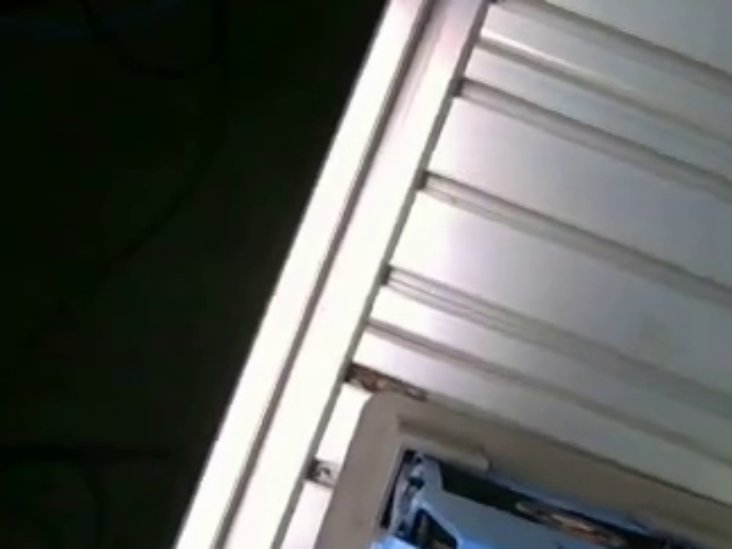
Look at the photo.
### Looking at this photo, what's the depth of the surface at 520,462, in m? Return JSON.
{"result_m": 0.330}

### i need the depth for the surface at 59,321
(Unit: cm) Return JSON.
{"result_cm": 117.2}

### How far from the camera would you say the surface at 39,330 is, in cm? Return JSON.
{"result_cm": 117.2}

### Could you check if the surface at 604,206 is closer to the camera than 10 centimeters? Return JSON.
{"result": false}

